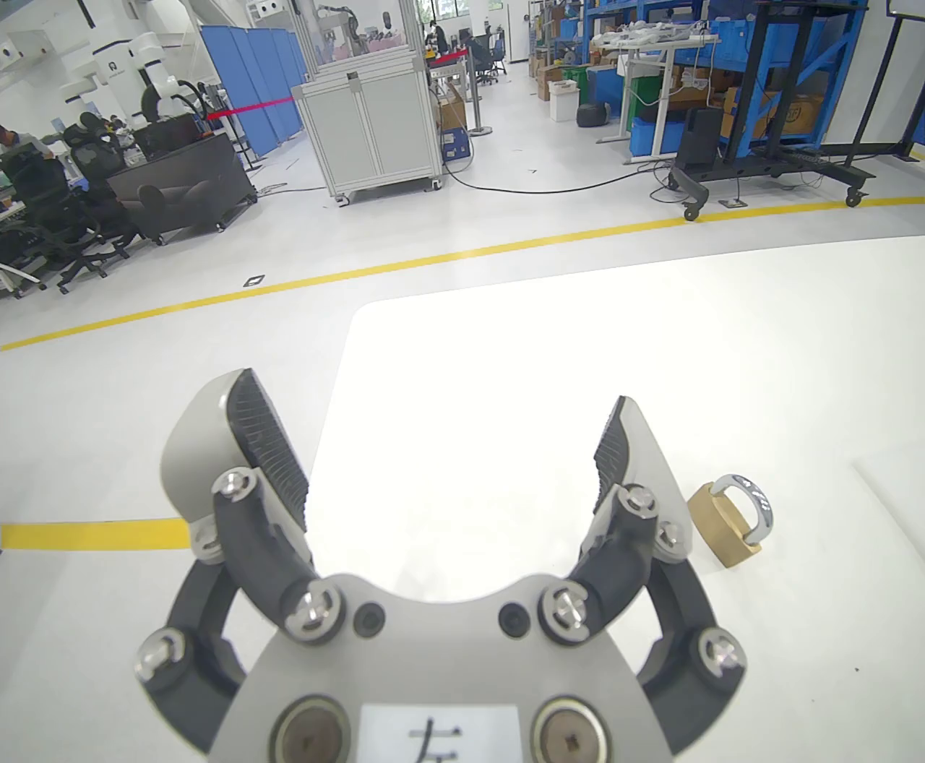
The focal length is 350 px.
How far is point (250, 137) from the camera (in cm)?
536.1
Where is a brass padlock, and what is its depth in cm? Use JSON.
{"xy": [724, 528], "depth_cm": 20.0}
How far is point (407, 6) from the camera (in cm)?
214.3
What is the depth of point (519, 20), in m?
5.781
